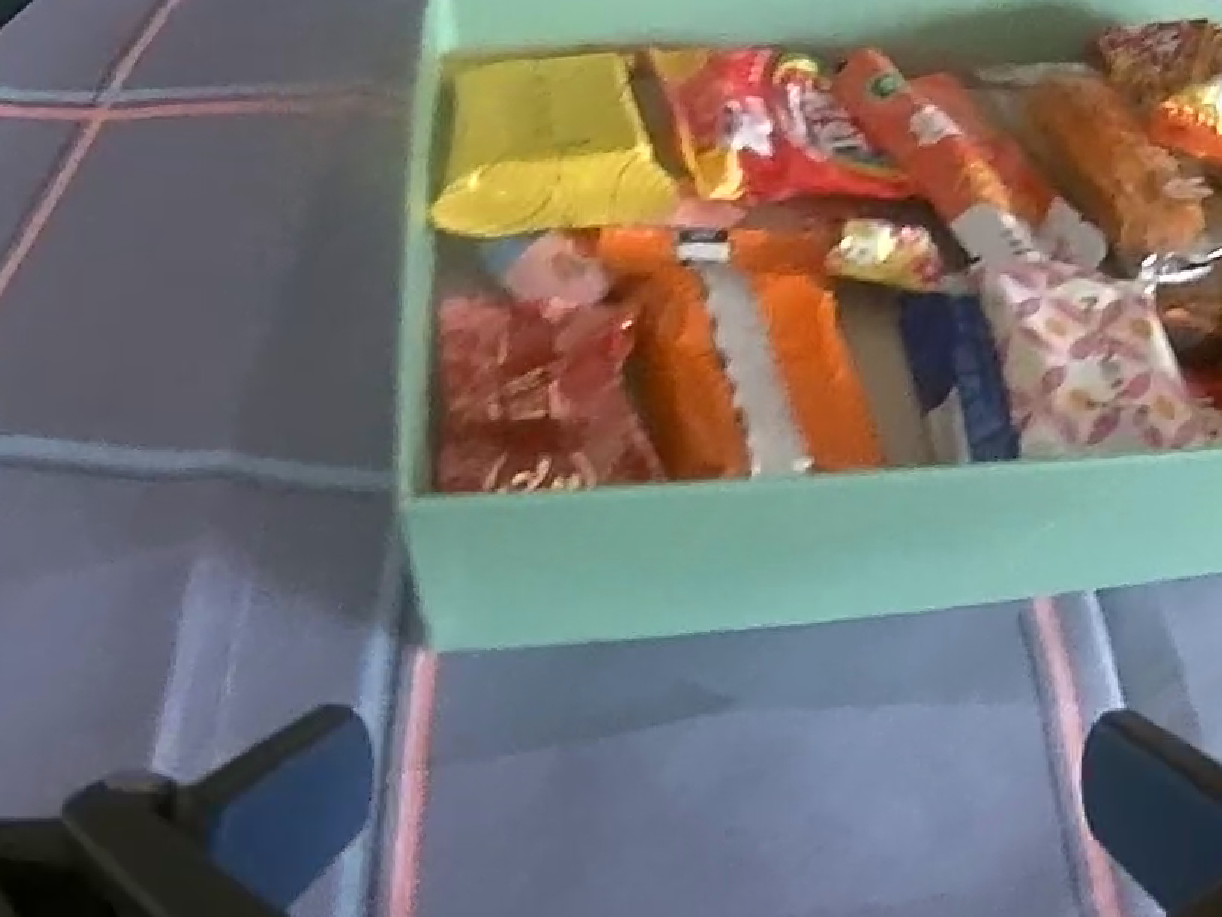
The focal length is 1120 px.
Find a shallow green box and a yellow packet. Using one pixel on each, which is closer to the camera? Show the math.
Shallow green box: pixel (514, 571), depth: about 22.7 cm
Yellow packet: pixel (547, 137), depth: about 32.4 cm
Comparison: 22.7 < 32.4
Answer: shallow green box
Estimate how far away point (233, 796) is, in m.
0.098
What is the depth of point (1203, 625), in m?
0.278
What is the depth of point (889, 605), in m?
0.264
